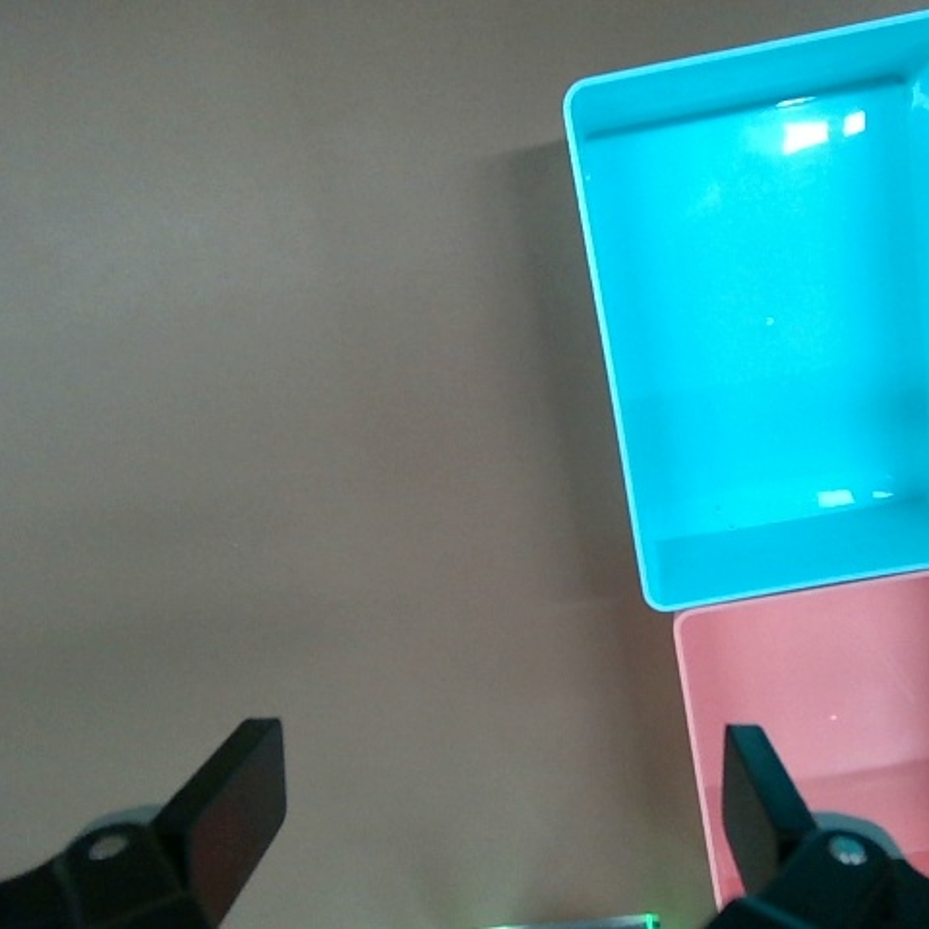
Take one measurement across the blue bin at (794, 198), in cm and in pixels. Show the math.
Real size ≈ 31.3 cm
Edges: (780, 41), (867, 576)
Apparent size = √((867 − 780)² + (576 − 41)²) = 542 px
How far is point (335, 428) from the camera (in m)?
0.556
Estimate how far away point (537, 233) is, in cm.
52.0
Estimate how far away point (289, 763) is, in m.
0.625
